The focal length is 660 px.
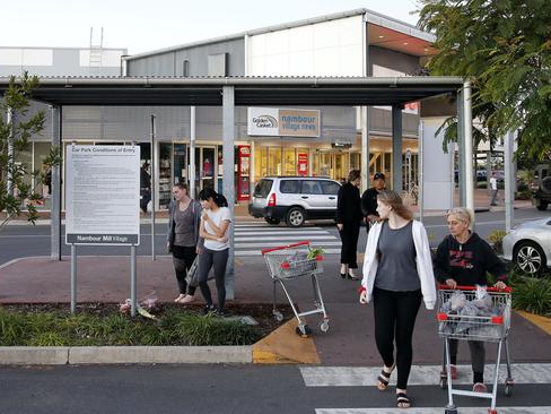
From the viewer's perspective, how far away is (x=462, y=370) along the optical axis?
22.5 ft

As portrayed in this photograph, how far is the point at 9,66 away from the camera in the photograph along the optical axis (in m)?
36.4

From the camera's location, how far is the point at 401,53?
3410cm

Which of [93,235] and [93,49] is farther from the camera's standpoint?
[93,49]

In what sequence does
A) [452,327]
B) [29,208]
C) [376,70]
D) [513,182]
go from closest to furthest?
[452,327], [29,208], [513,182], [376,70]

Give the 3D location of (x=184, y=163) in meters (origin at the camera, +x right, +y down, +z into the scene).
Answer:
(-4.11, -1.96, 29.61)

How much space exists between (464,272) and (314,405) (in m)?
1.84

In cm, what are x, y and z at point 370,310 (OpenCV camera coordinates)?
(131, 142, 911)

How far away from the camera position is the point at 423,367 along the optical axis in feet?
22.9

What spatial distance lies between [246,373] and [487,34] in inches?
265

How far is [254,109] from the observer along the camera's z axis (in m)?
29.4

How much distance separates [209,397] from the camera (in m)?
5.90

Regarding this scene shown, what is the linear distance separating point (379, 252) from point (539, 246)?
280 inches

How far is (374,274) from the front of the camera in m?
5.83

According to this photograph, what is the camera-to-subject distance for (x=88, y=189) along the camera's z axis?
824 cm

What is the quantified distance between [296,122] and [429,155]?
18396 millimetres

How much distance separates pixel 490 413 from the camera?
5.35 meters

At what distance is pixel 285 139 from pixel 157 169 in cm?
607

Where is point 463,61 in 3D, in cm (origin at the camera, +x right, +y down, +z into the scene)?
(294, -227, 1043)

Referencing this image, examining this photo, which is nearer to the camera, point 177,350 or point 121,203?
point 177,350

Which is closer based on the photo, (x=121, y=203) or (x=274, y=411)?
(x=274, y=411)

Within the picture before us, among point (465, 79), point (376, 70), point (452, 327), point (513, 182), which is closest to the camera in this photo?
point (452, 327)

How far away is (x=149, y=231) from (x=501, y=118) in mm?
14293
